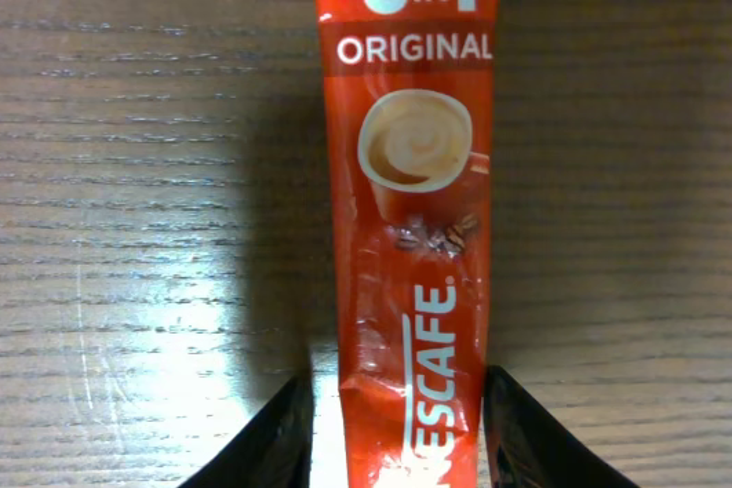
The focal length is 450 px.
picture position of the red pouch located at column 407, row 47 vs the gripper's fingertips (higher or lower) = higher
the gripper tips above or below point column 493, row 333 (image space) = below
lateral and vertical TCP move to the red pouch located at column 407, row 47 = 3 millimetres right / 70 millimetres up
